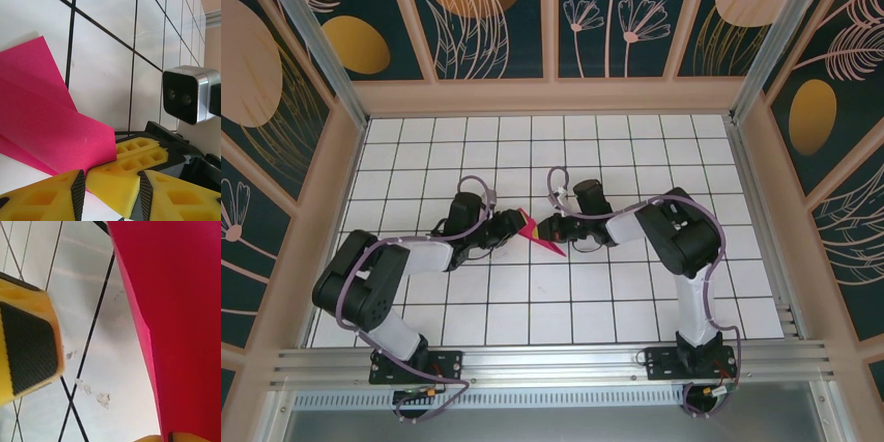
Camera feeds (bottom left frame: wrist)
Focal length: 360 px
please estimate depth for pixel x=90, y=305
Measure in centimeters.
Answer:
About 20.3 cm from the camera.
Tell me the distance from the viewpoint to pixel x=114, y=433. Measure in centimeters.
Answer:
Pixel x=114, y=433 sits about 16.7 cm away.
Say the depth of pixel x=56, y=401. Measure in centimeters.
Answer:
I'd say 24.3 cm.
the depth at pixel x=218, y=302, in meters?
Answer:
It's 0.102 m away.
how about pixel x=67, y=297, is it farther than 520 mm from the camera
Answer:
no
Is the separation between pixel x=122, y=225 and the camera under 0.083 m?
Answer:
no
